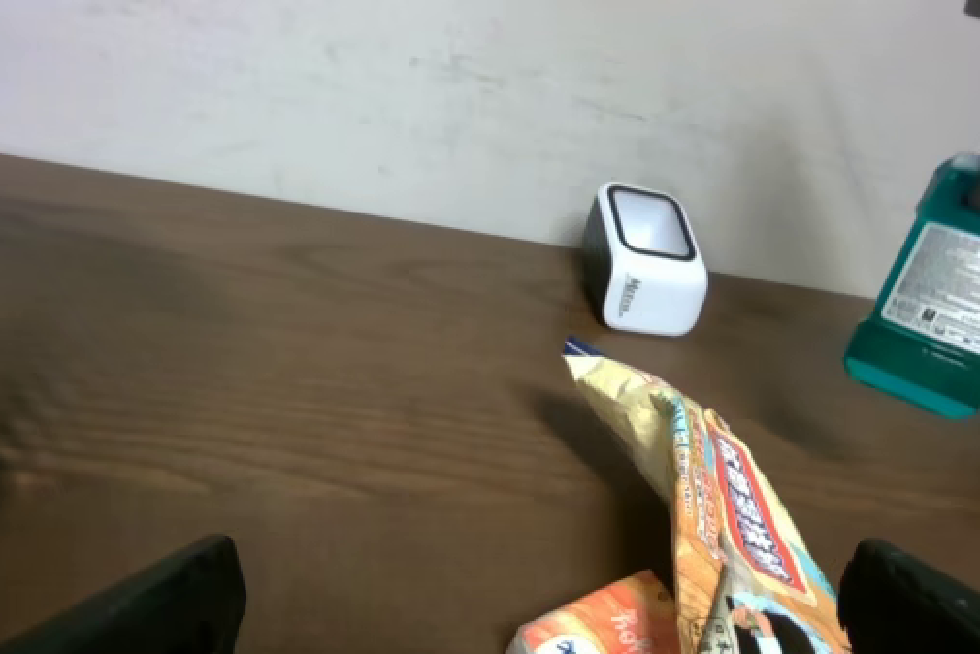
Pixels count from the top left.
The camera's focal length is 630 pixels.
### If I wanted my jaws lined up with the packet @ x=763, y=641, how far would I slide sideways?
Right 82 mm

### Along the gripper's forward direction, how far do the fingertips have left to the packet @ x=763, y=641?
Around 85 mm

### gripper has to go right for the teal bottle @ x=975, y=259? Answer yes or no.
Yes

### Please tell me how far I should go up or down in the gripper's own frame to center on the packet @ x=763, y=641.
Down 121 mm

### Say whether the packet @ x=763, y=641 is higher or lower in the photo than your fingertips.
Lower

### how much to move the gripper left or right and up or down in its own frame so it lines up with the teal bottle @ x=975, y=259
Right 224 mm, down 27 mm

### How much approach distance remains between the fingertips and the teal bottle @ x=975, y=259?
Around 237 mm

